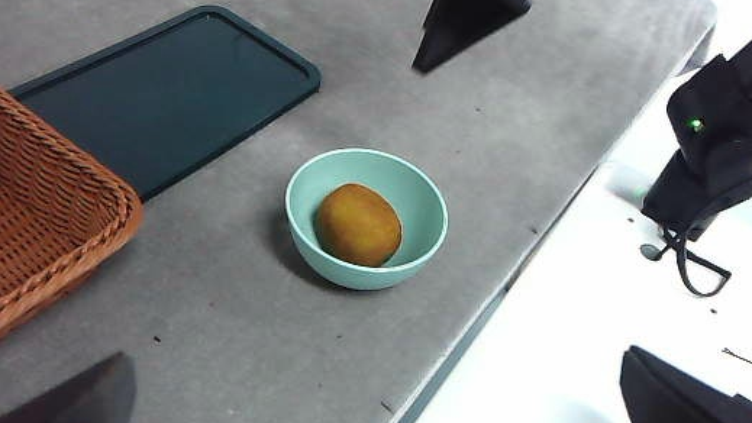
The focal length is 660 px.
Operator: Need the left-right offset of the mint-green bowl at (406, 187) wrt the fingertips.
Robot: Should be 0.020 m to the right.
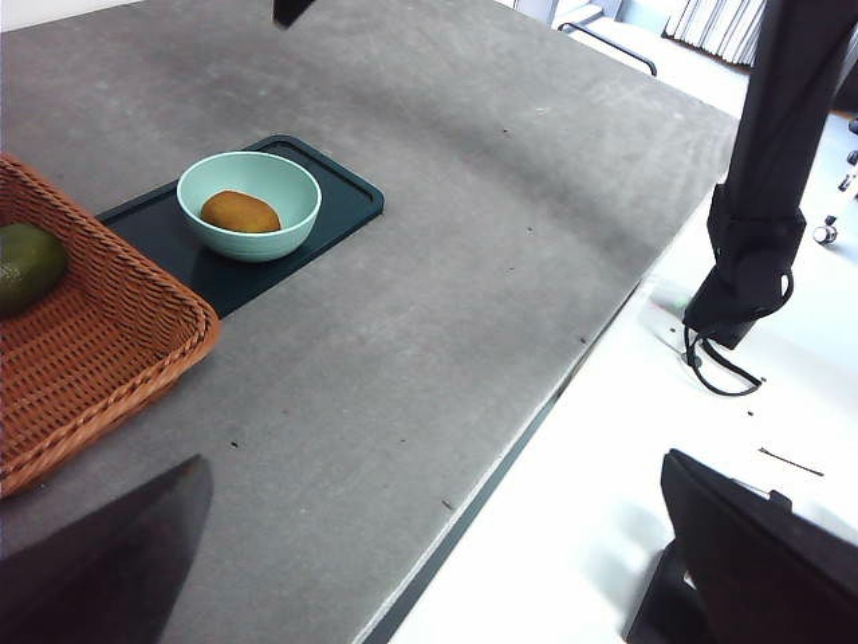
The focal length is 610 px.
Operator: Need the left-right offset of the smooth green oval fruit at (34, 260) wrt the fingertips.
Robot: Should be 0.296 m to the left.
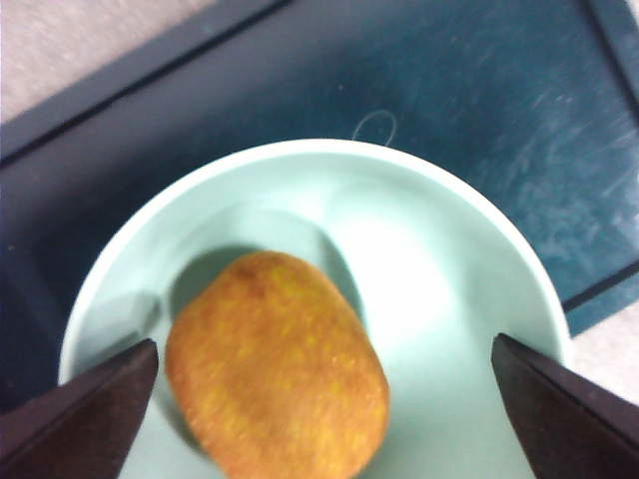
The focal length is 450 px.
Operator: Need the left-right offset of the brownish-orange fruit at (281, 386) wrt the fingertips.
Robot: Should be 0.013 m to the left.
